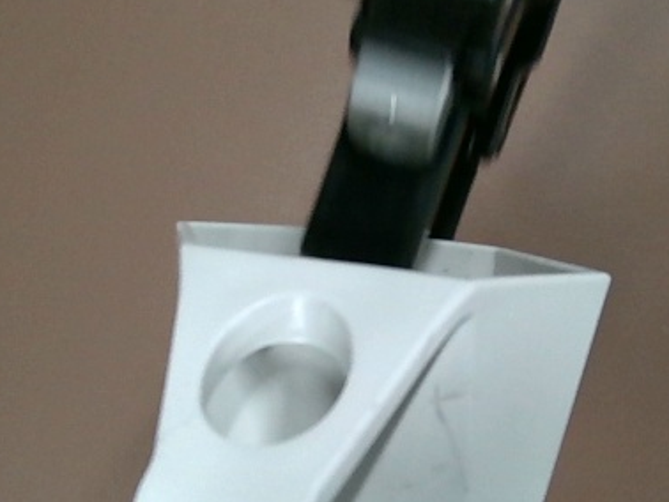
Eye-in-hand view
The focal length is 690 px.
- How far does the camera sit from the point at [278, 418], in inches? No need to be exact. Spell it out.
- Four inches.
- How far does the camera sit from the point at [386, 501], in inches? No need to be exact. Spell it out.
- Four inches.
- How far does the camera sit from the point at [623, 76], in inches? No need to be exact. Spell it out.
- Twenty-three inches.
- How far does the camera sit from the point at [441, 462], in inches? No need to be exact. Spell it out.
- Four inches.
- How far does the camera sit from the point at [172, 218], in inches? No need to be exact. Spell it out.
- Twenty-one inches.
